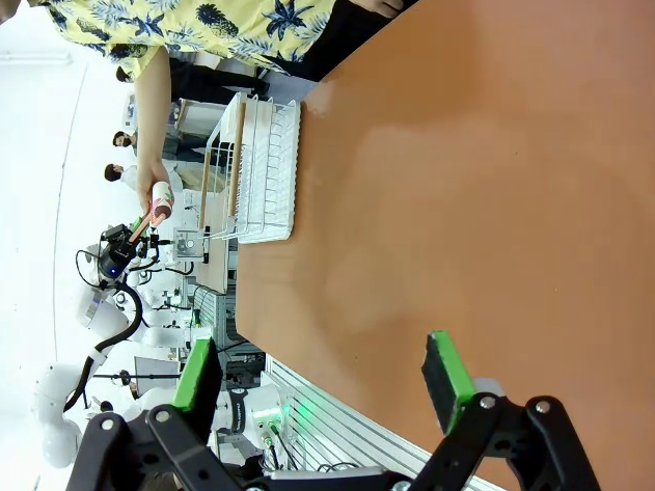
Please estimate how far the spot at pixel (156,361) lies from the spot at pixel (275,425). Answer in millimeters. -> Measured point to point, the spot at pixel (156,361) and the spot at pixel (275,425) are 1634 mm apart.
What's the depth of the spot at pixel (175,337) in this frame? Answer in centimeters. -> The spot at pixel (175,337) appears at a camera distance of 240.4 cm.
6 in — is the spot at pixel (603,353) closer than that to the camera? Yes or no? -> no
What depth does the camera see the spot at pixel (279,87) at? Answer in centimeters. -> From the lens, the spot at pixel (279,87) is about 293.7 cm away.
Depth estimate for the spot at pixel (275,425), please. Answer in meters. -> From the viewpoint of this photo, the spot at pixel (275,425) is 0.936 m away.
